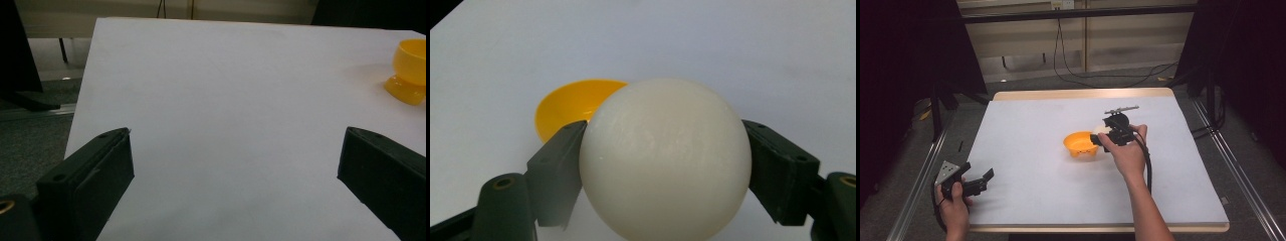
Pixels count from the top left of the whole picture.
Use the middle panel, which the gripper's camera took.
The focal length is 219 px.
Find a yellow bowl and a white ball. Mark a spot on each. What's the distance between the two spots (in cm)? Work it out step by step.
Yellow bowl: at (573, 108), depth: about 19.3 cm
White ball: at (664, 159), depth: about 7.1 cm
Difference across the image: about 7.3 cm
Depth difference = 19.3 - 7.1 = 12.2 cm
Straight-line distance = sqrt(difference across the image^2 + depth difference^2) = sqrt(7.3^2 + 12.2^2) = 14.2 cm
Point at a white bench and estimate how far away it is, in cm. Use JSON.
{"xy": [732, 45], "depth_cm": 24.4}
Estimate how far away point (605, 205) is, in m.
0.076
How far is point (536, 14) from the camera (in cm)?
33.3
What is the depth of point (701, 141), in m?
0.074
